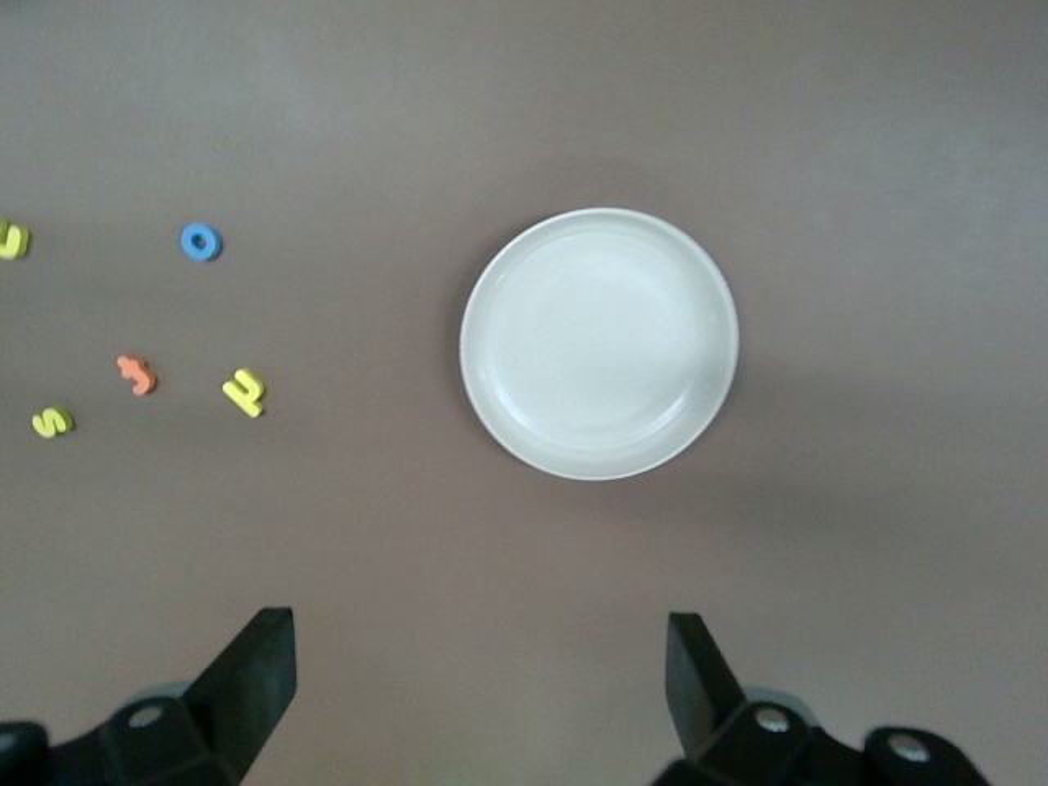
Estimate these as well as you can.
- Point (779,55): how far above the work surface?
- It's 0.000 m up.
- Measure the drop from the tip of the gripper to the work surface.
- I'd estimate 0.330 m.
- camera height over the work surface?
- It's 0.472 m up.
